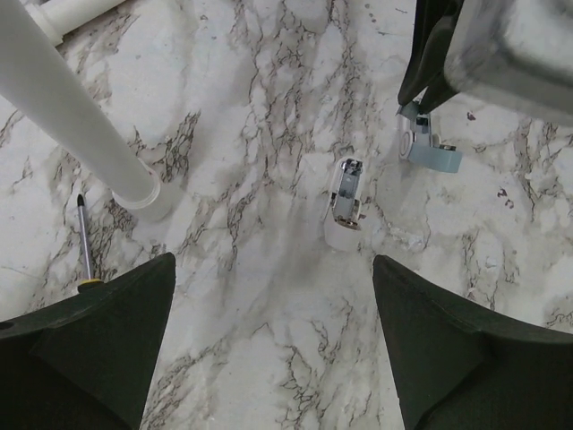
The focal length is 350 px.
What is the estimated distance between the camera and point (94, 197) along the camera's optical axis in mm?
291

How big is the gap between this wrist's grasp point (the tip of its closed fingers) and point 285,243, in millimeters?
144

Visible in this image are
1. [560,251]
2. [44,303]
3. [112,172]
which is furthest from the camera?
[560,251]

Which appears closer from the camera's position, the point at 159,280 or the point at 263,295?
the point at 159,280

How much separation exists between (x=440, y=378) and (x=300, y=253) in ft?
0.687

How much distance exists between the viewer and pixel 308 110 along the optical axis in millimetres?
325

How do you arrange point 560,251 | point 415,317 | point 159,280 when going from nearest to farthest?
1. point 415,317
2. point 159,280
3. point 560,251

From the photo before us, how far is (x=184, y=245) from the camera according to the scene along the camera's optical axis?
28.7 cm

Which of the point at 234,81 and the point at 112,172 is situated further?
the point at 234,81

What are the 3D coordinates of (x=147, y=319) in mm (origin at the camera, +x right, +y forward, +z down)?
(-49, 119, 34)

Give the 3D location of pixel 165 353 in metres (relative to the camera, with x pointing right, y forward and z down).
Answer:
(-0.095, 0.265, 0.102)

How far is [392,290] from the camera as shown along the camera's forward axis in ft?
0.403

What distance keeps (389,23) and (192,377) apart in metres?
0.377

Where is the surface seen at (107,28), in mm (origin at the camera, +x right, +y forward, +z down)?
(-173, 331, -182)

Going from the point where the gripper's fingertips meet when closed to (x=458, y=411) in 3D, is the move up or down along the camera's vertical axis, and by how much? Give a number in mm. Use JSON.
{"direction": "down", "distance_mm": 23}

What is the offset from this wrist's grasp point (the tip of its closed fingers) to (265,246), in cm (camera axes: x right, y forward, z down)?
(-1.3, 14.2, 0.4)

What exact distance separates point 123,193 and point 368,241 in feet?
0.632

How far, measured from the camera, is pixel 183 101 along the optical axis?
1.044ft

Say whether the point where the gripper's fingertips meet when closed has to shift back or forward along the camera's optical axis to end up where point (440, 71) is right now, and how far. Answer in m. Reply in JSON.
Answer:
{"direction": "forward", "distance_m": 0.030}

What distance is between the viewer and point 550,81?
7.3cm

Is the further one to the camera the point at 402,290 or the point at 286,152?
the point at 286,152

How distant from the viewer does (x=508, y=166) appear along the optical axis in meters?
0.327

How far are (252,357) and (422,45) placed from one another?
239 millimetres

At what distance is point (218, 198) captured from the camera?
29.8 cm

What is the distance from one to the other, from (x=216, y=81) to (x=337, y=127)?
12.1cm

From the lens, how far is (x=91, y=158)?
178 mm

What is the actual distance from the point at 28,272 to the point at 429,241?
0.328 meters
